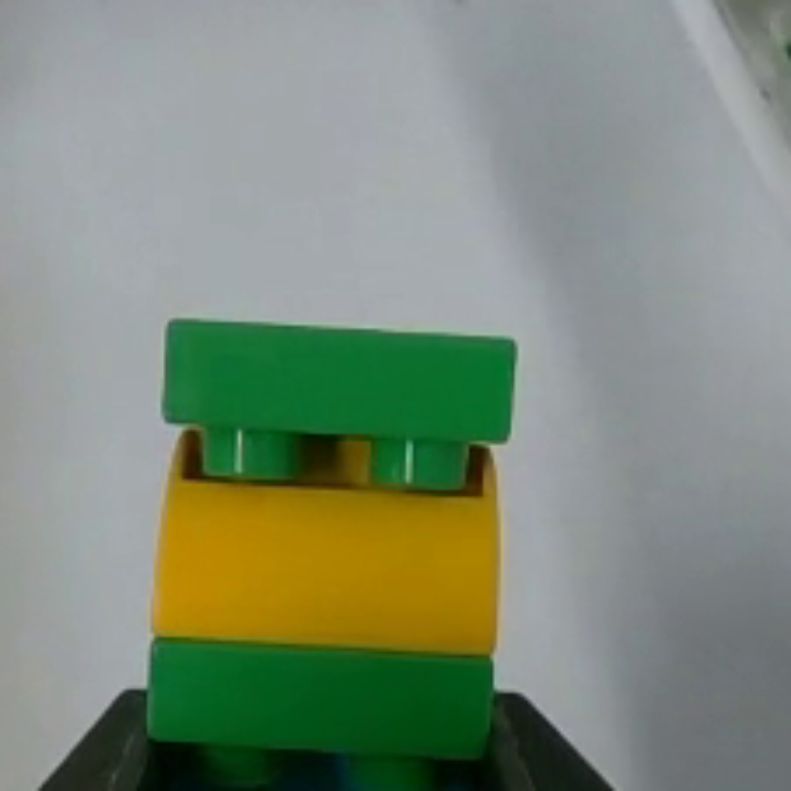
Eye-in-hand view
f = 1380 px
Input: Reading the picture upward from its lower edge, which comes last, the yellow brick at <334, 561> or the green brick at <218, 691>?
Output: the yellow brick
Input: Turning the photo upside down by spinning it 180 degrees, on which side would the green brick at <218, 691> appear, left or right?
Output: right
